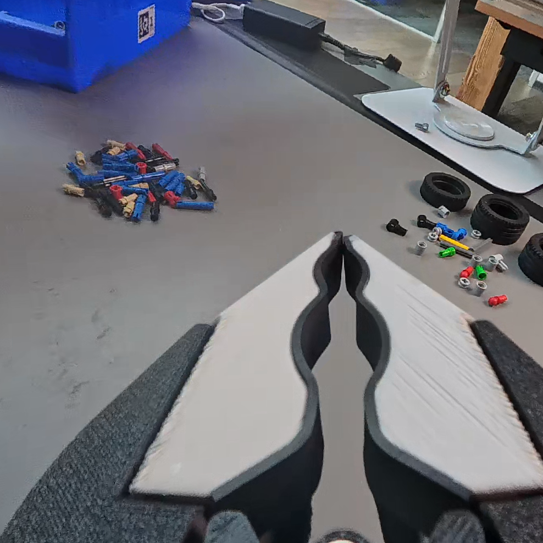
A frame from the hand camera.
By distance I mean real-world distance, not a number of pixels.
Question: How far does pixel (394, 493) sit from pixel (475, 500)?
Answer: 15 millimeters

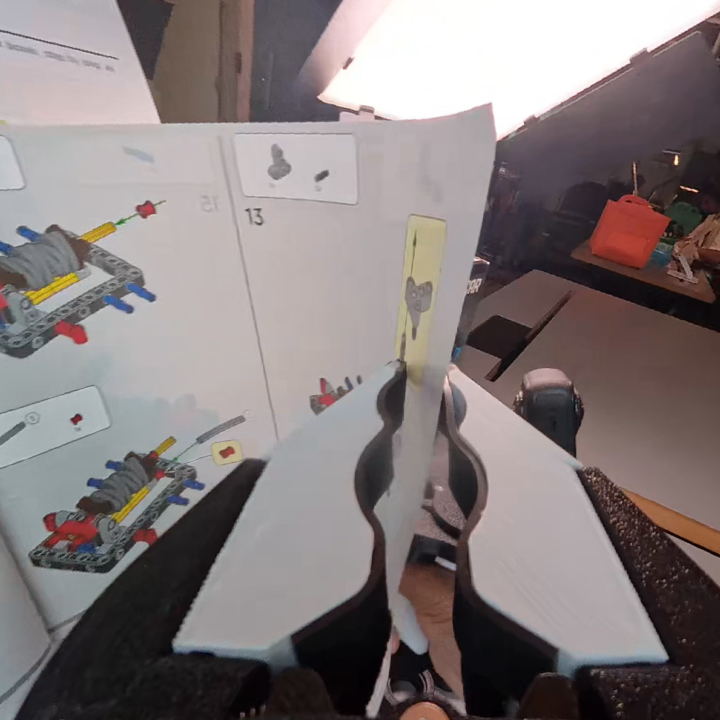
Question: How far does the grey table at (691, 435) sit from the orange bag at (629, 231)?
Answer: 2049 millimeters

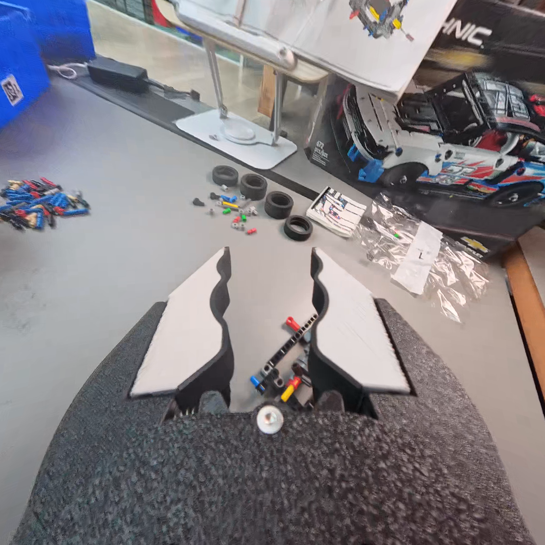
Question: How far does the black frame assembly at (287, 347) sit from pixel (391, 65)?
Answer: 368 millimeters

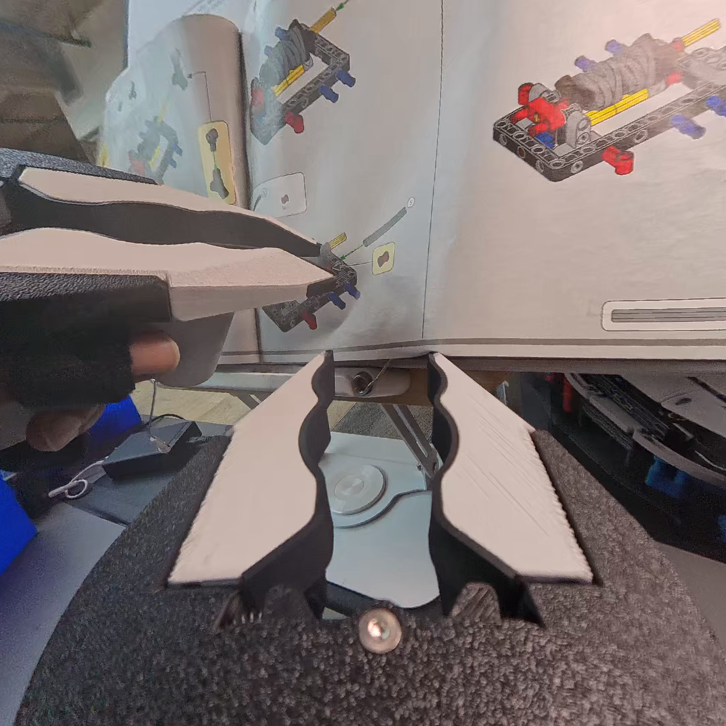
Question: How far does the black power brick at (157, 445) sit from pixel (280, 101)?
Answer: 440 millimeters

